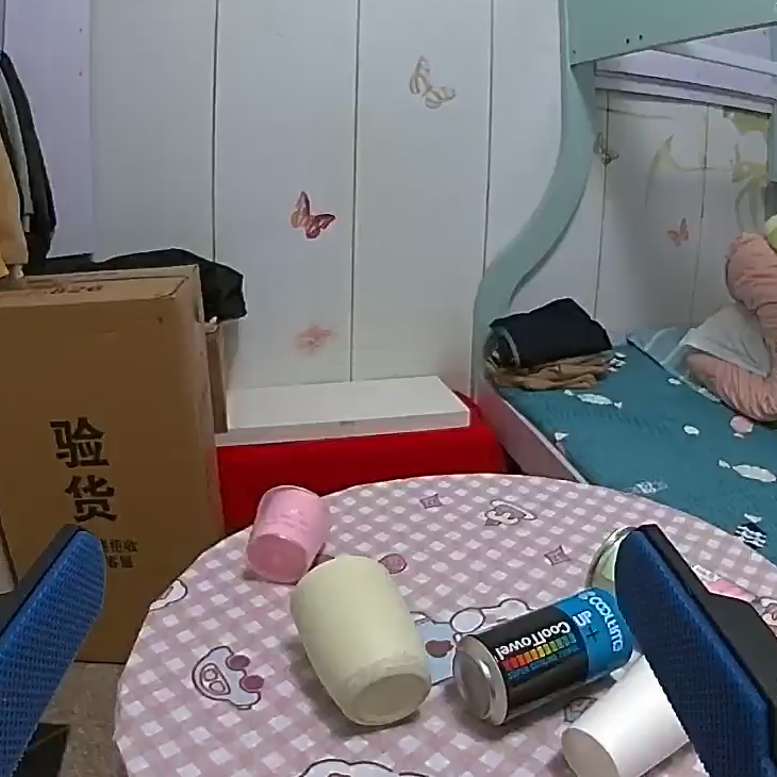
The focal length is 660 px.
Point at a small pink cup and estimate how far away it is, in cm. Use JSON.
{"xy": [291, 528], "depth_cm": 53.1}
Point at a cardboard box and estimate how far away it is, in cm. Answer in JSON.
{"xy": [89, 375], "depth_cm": 110.3}
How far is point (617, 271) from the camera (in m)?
1.997
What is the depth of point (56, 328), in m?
1.068
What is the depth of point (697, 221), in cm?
199.2
